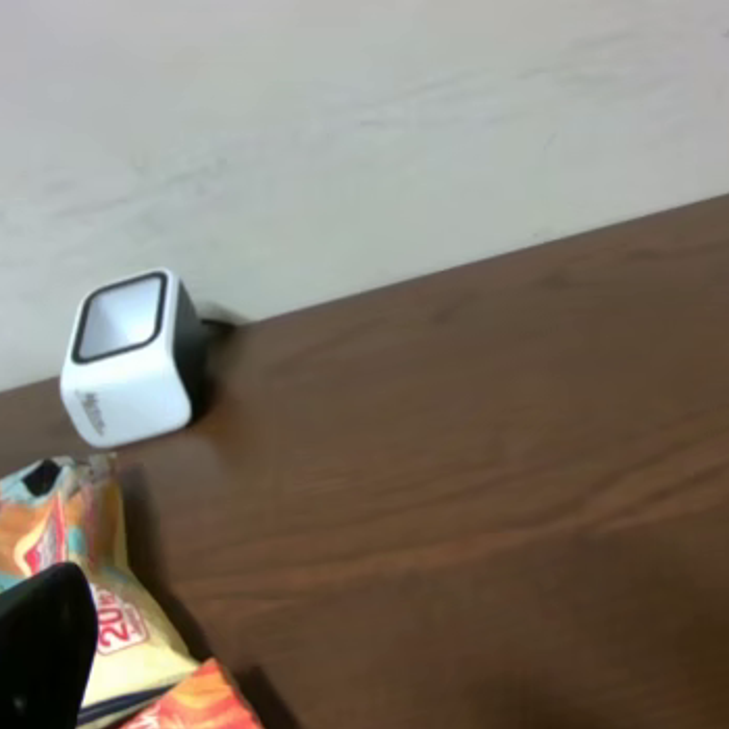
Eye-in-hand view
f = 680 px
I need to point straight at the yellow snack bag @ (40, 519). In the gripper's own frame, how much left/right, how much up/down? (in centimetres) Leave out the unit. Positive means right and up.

-21.1, -15.7

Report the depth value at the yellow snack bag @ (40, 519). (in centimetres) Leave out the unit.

37.0

